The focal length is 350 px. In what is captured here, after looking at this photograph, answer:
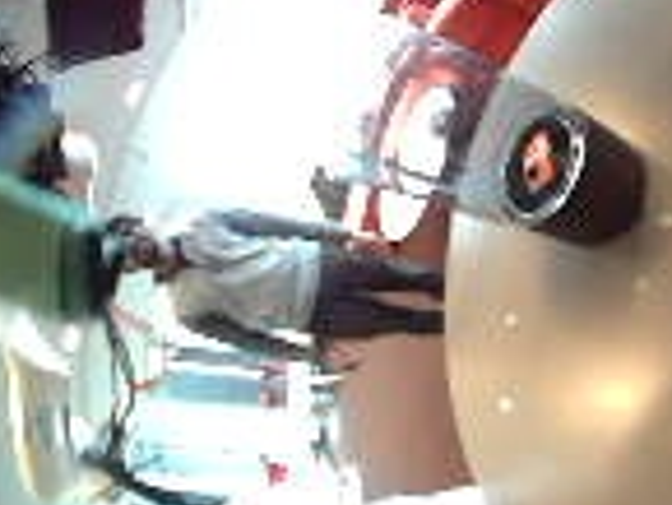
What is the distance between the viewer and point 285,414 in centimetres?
488.0

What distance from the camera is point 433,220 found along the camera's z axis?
2.51 m

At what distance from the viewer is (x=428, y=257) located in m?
2.47

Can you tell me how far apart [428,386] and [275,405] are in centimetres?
342.7

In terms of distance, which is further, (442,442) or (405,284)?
(442,442)

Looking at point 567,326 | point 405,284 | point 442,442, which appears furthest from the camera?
point 442,442

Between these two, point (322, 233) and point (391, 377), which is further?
point (391, 377)

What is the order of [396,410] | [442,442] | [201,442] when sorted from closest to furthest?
[442,442]
[396,410]
[201,442]

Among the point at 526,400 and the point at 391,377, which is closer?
the point at 526,400

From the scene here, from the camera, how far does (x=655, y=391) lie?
17.5 centimetres

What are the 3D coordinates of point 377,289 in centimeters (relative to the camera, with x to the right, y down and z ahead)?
(16.2, 14.9, 141.7)

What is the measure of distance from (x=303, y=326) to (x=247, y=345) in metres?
0.22

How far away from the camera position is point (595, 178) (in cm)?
20.8

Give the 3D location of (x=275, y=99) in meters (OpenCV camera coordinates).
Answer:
(-0.970, -2.160, 5.055)

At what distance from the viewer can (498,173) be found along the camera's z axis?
217 millimetres

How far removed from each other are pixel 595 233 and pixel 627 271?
0.150 feet

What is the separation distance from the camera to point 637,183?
0.22 metres

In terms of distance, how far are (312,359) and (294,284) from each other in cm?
28.2

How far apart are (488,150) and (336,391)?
522.1 cm

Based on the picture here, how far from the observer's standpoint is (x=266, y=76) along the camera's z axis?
4900 mm

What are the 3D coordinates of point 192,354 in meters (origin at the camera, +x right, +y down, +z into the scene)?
(-2.088, 1.353, 4.943)

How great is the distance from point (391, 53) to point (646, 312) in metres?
0.28

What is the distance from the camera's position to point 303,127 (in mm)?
5256
